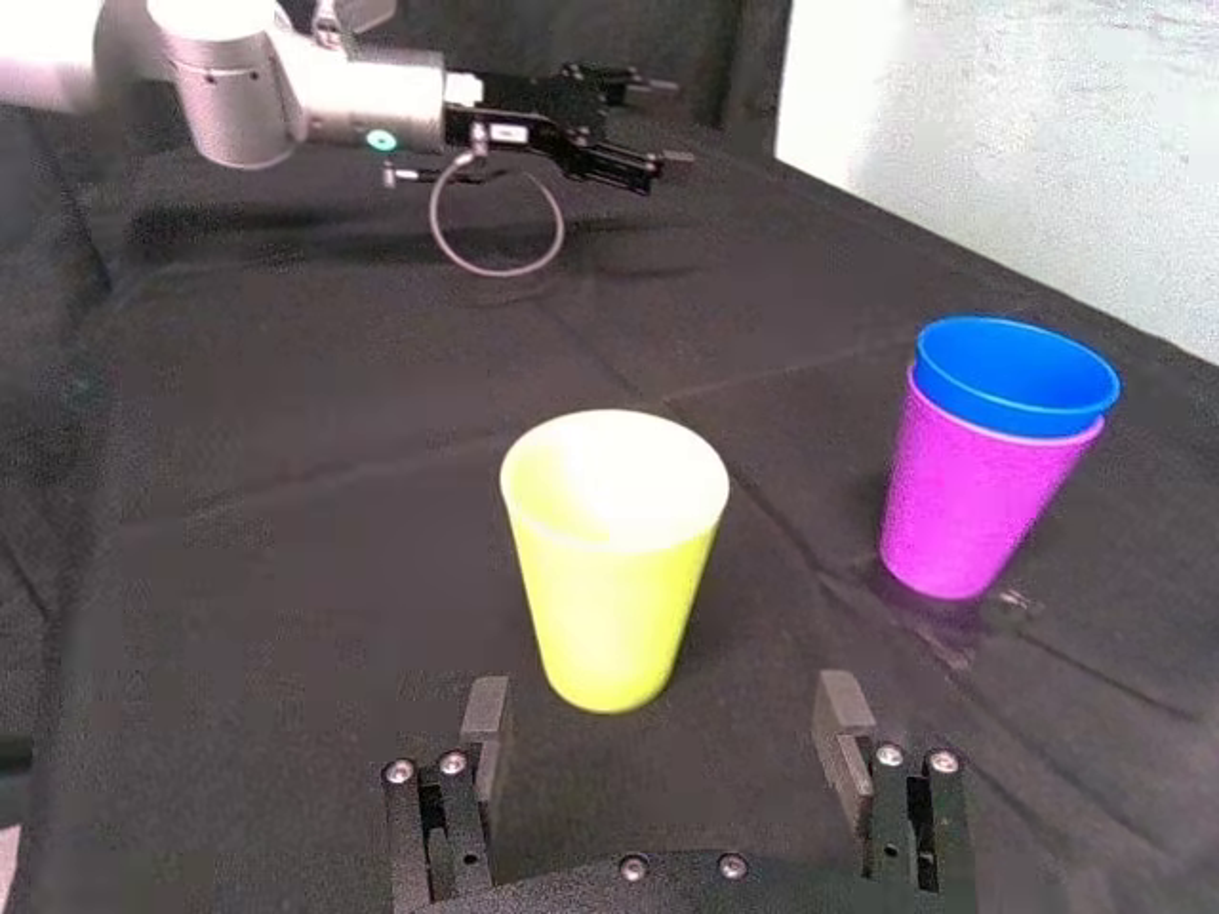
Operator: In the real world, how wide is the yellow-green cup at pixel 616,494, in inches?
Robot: 2.1 inches.
